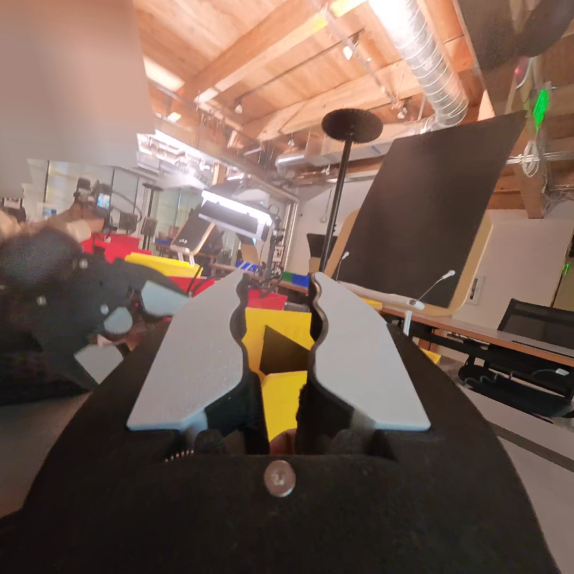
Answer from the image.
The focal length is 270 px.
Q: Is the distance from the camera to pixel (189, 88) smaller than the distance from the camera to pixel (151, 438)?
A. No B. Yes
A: A.
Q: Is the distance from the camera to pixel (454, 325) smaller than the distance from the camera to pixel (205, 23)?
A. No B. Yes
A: B.
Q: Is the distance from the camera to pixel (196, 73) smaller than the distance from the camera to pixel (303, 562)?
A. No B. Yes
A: A.
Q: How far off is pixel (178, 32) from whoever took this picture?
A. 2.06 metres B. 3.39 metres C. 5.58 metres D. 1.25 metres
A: B.
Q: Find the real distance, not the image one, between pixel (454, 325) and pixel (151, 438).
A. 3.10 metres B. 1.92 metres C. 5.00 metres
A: B.
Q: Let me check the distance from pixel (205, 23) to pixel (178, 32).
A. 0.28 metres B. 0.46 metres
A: B.
